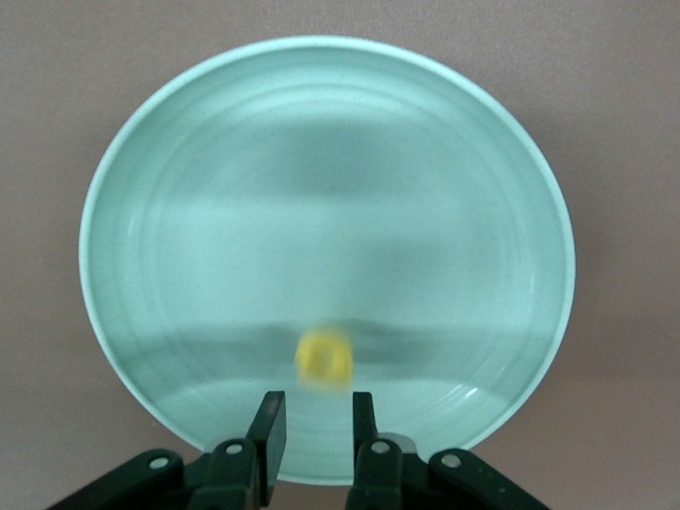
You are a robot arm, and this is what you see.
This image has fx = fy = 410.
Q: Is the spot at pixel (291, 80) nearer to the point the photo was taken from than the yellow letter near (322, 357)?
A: Yes.
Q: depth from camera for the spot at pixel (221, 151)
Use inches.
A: 6.5 in.
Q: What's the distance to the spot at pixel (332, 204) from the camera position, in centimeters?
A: 17.5 cm.
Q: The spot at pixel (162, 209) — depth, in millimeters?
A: 173 mm.
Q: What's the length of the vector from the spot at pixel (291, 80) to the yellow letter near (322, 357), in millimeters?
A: 123 mm.
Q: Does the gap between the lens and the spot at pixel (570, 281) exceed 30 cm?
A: No.
